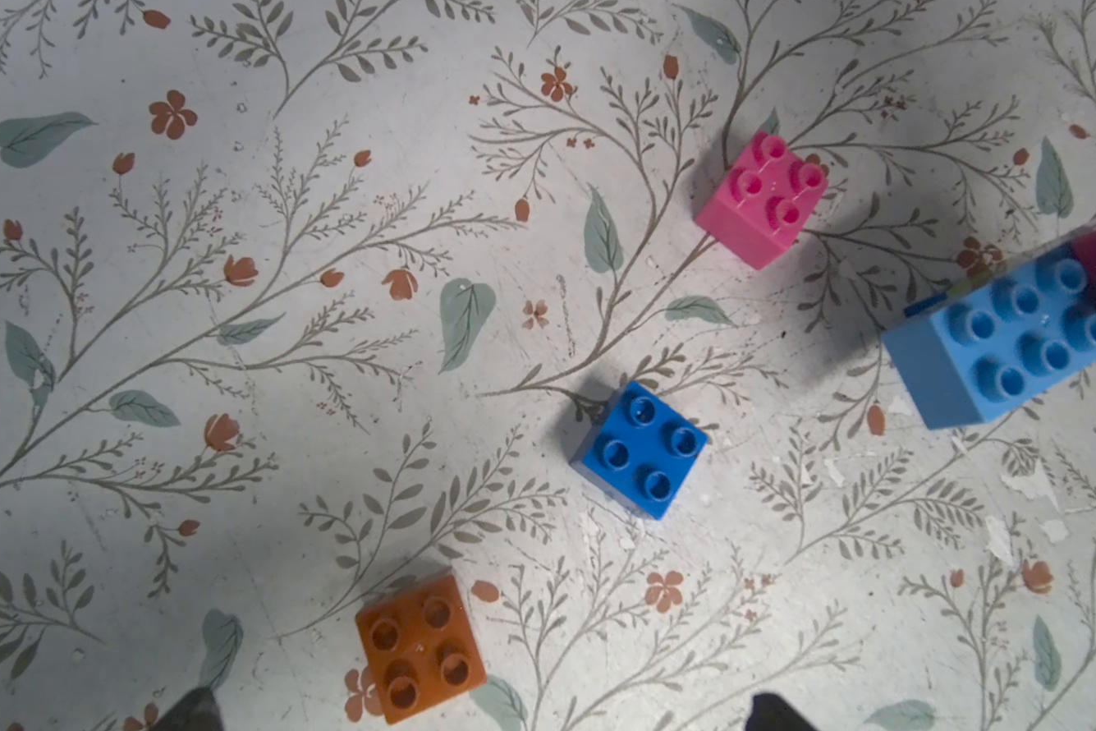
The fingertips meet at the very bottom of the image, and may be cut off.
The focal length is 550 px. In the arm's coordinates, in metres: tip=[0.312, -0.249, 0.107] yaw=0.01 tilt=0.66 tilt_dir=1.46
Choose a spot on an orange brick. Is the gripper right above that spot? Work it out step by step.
Orange brick: pixel (426, 667)
Spot straight below the gripper: (478, 635)
Offset right in the picture ≈ -0.015 m
Offset up in the picture ≈ -0.008 m
Picture right, in the arm's axes = (cos(yaw), sin(yaw)) = (cos(0.01), sin(0.01)) = (1.000, 0.010)
Picture up, in the arm's axes = (-sin(yaw), cos(yaw)) = (-0.010, 1.000)
Move = offset right · picture right + offset up · picture up = -0.015 · (1.000, 0.010) + (-0.008) · (-0.010, 1.000) = (-0.015, -0.008) m
New position = tip + move = (0.312, -0.249) + (-0.015, -0.008) = (0.297, -0.257) m
Distance to move = √((-0.015)² + (-0.008)²) = 0.017 m
Lined up (within 0.02 m)? 0.017 < 0.02, so yes
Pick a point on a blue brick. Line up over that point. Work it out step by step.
Blue brick: pixel (639, 452)
Spot straight below the gripper: (478, 635)
Offset right in the picture ≈ 0.053 m
Offset up in the picture ≈ 0.052 m
Picture right, in the arm's axes = (cos(yaw), sin(yaw)) = (cos(0.01), sin(0.01)) = (1.000, 0.010)
Picture up, in the arm's axes = (-sin(yaw), cos(yaw)) = (-0.010, 1.000)
Move = offset right · picture right + offset up · picture up = 0.053 · (1.000, 0.010) + 0.052 · (-0.010, 1.000) = (0.052, 0.053) m
New position = tip + move = (0.312, -0.249) + (0.052, 0.053) = (0.364, -0.196) m
Distance to move = √(0.052² + 0.053²) = 0.074 m
Already lined up (within 0.02 m)? 0.074 ≥ 0.02, so no
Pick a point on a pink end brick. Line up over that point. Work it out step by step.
Pink end brick: pixel (754, 215)
Spot straight below the gripper: (478, 635)
Offset right in the picture ≈ 0.096 m
Offset up in the picture ≈ 0.131 m
Picture right, in the arm's axes = (cos(yaw), sin(yaw)) = (cos(0.01), sin(0.01)) = (1.000, 0.010)
Picture up, in the arm's axes = (-sin(yaw), cos(yaw)) = (-0.010, 1.000)
Move = offset right · picture right + offset up · picture up = 0.096 · (1.000, 0.010) + 0.131 · (-0.010, 1.000) = (0.095, 0.132) m
New position = tip + move = (0.312, -0.249) + (0.095, 0.132) = (0.407, -0.117) m
Distance to move = √(0.095² + 0.132²) = 0.163 m
Already lined up (within 0.02 m)? 0.163 ≥ 0.02, so no
